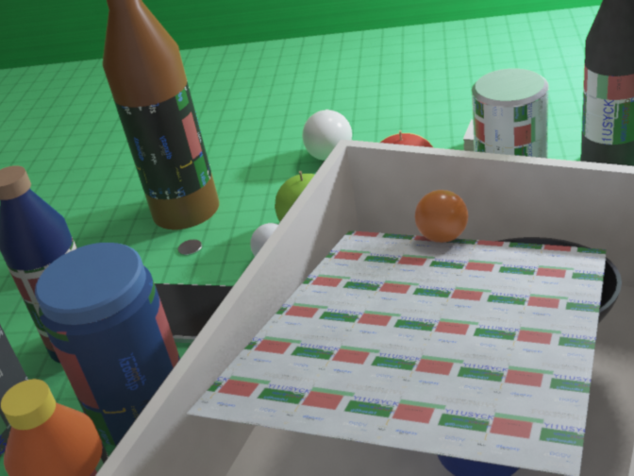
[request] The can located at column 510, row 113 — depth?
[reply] 81.5 cm
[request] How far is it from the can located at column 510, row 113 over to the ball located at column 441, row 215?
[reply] 19.5 cm
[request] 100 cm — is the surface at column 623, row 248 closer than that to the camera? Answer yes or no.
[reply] Yes
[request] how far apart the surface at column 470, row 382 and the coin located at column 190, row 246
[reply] 45.8 cm
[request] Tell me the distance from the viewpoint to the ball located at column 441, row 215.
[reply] 67.2 cm
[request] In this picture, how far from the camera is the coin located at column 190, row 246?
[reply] 88.6 cm
